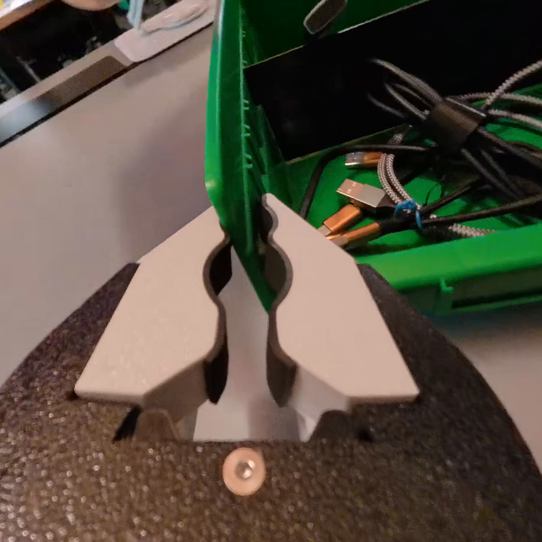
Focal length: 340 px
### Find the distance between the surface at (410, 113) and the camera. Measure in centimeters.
18.5 cm.

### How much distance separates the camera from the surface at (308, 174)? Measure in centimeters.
23.3 cm.

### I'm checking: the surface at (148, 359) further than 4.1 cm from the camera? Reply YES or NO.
YES.

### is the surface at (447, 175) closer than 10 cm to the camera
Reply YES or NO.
NO.

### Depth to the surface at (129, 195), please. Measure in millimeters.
284 mm.

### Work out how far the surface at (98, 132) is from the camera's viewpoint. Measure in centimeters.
36.4 cm.

